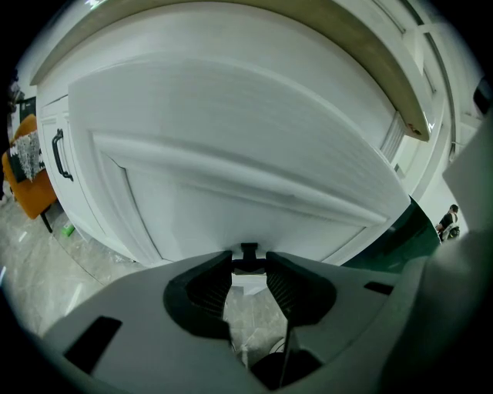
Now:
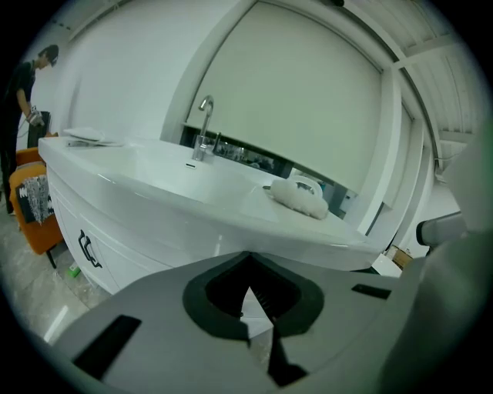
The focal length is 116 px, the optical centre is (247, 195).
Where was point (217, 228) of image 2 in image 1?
moved
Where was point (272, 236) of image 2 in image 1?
moved
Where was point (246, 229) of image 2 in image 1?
moved
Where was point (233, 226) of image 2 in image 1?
moved
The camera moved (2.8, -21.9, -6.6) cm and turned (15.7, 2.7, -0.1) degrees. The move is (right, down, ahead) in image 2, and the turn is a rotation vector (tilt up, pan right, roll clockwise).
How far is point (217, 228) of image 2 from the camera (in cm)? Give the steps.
Match in image 1: it moved, so can't triangulate
Estimated depth ≈ 10.6 cm
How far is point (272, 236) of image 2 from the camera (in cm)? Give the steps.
Match in image 1: it moved, so can't triangulate
Estimated depth ≈ 11.1 cm
